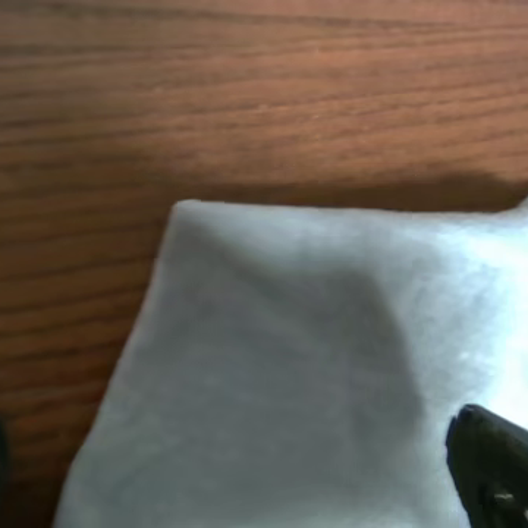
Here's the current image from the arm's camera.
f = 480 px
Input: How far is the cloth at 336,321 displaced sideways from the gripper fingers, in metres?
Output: 0.028 to the right
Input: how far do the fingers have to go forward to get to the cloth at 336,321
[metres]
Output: 0.029
